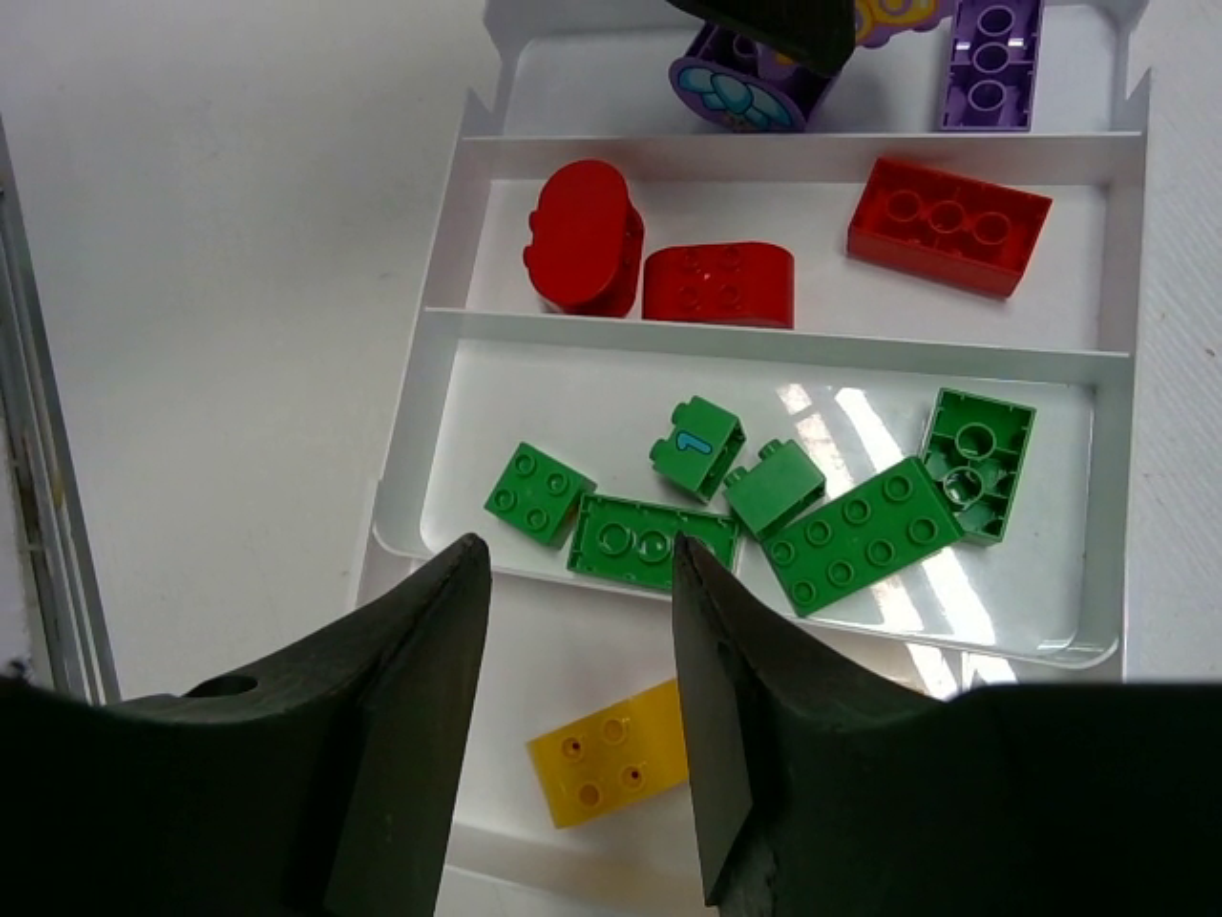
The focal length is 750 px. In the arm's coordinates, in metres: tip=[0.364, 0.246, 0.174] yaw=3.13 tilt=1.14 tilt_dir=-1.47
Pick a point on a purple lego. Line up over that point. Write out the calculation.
Purple lego: pixel (995, 48)
Spot straight below the gripper: (689, 601)
Error right in the image ≈ 0.127 m
Error up in the image ≈ 0.204 m
Image right, in the arm's axes = (cos(yaw), sin(yaw)) = (cos(3.13), sin(3.13)) = (-1.000, 0.012)
Image up, in the arm's axes = (-sin(yaw), cos(yaw)) = (-0.012, -1.000)
Move = error right × image right + error up × image up = 0.127 × (-1.000, 0.012) + 0.204 × (-0.012, -1.000) = (-0.129, -0.202) m
Target = tip + move = (0.364, 0.246) + (-0.129, -0.202) = (0.235, 0.044) m
Length of the move = √((-0.129)² + (-0.202)²) = 0.240 m
Lined up before the move (within 0.02 m)? 0.240 ≥ 0.02, so no
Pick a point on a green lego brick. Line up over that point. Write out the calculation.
Green lego brick: pixel (892, 520)
Spot straight below the gripper: (689, 601)
Error right in the image ≈ 0.075 m
Error up in the image ≈ 0.024 m
Image right, in the arm's axes = (cos(yaw), sin(yaw)) = (cos(3.13), sin(3.13)) = (-1.000, 0.012)
Image up, in the arm's axes = (-sin(yaw), cos(yaw)) = (-0.012, -1.000)
Move = error right × image right + error up × image up = 0.075 × (-1.000, 0.012) + 0.024 × (-0.012, -1.000) = (-0.075, -0.023) m
Target = tip + move = (0.364, 0.246) + (-0.075, -0.023) = (0.289, 0.223) m
Length of the move = √((-0.075)² + (-0.023)²) = 0.078 m
Lined up before the move (within 0.02 m)? 0.078 ≥ 0.02, so no
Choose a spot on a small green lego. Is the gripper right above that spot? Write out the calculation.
Small green lego: pixel (537, 495)
Spot straight below the gripper: (689, 601)
Error right in the image ≈ -0.056 m
Error up in the image ≈ 0.041 m
Image right, in the arm's axes = (cos(yaw), sin(yaw)) = (cos(3.13), sin(3.13)) = (-1.000, 0.012)
Image up, in the arm's axes = (-sin(yaw), cos(yaw)) = (-0.012, -1.000)
Move = error right × image right + error up × image up = -0.056 × (-1.000, 0.012) + 0.041 × (-0.012, -1.000) = (0.056, -0.042) m
Target = tip + move = (0.364, 0.246) + (0.056, -0.042) = (0.420, 0.204) m
Length of the move = √(0.056² + (-0.042)²) = 0.070 m
Lined up (within 0.02 m)? 0.070 ≥ 0.02, so no
